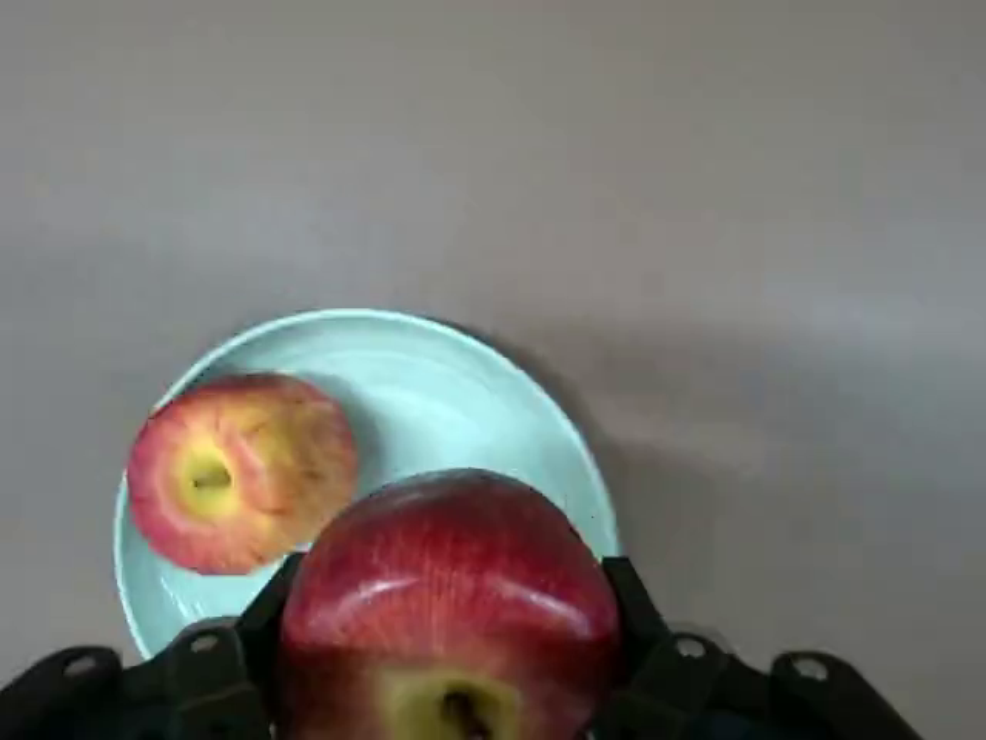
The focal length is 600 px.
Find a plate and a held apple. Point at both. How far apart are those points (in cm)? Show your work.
Plate: pixel (449, 401), depth ≈ 23.9 cm
Held apple: pixel (449, 592), depth ≈ 11.0 cm
Gap across the image ≈ 3.2 cm
Depth gap = 23.9 - 11.0 = 12.9 cm
Total distance = √(gap across the image² + depth gap²) = √(3.2² + 12.9²) = 13.3 cm
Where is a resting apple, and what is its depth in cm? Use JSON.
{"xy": [239, 470], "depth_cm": 19.6}
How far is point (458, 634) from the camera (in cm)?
10.9
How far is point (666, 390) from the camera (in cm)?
24.2
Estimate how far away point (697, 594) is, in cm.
24.9
